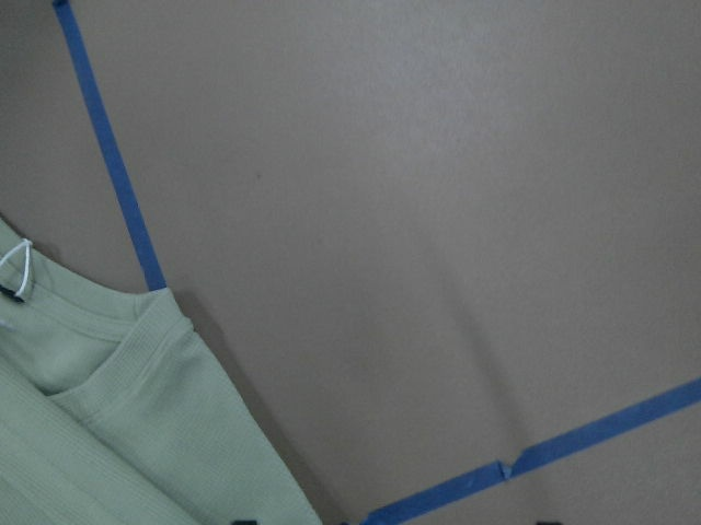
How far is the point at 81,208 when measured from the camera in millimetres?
286

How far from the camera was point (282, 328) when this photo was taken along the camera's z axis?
0.260 m

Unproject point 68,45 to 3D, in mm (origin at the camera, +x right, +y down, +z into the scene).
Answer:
(-172, -131, 306)

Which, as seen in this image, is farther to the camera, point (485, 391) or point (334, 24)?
point (334, 24)

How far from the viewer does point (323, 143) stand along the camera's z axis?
275mm

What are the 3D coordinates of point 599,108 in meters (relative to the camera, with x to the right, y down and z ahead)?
(0.127, -0.078, 0.260)

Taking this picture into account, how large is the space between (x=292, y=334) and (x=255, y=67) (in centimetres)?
15.2

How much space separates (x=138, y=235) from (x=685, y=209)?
0.283m

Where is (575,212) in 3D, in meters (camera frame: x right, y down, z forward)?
(0.110, -0.024, 0.249)

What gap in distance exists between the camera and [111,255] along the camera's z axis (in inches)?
11.01

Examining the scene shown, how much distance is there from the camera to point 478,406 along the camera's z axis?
0.793ft

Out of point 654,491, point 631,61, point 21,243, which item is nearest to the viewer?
point 654,491

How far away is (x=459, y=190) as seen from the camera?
0.260 meters

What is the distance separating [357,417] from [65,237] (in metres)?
0.191

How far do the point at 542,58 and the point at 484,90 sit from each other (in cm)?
3.5

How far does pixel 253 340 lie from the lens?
10.26 inches

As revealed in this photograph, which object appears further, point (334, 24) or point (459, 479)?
point (334, 24)

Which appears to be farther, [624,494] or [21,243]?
[21,243]

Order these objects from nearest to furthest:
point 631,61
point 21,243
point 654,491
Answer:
point 654,491 < point 631,61 < point 21,243

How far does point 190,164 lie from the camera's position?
282 mm

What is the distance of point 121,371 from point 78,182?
11.2 cm

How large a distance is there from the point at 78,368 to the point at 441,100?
0.242 metres

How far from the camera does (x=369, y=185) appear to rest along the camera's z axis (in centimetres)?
26.8
